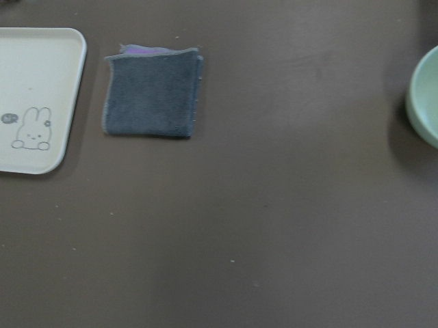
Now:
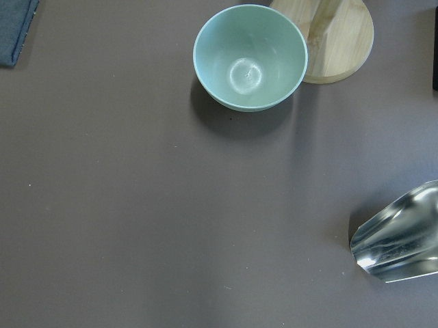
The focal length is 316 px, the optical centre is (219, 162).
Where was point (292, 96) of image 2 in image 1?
out of view
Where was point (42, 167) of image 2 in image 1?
[241, 240]
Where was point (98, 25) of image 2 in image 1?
[269, 83]
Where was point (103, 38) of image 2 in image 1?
[277, 96]
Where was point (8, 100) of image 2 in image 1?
[191, 172]
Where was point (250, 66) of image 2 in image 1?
out of view
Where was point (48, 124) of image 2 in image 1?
[239, 194]
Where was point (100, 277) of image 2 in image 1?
out of view
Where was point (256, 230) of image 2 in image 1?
out of view
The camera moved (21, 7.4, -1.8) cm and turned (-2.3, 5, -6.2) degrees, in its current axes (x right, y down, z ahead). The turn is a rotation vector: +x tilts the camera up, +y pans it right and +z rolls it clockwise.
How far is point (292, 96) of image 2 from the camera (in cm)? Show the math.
Same point in image 1: out of view, so can't triangulate
Depth by eye ≈ 41.9 cm
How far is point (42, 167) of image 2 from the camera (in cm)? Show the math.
Same point in image 1: (241, 240)
Lens distortion: small
Without the rotation = (241, 240) rotated by (2.3, -5, 6.2) degrees = (206, 227)
Shift in x = 206 - 42 = 164 px
Pixels from centre = 206 - 219 = -13 px
Depth = (focal length · move right - pixels from centre · move ahead) / shift = (316 · 21 - (-13) · (-1.8)) / 164 = (6636 - 23.4) / 164 = 6612.6 / 164 = 40.3 cm
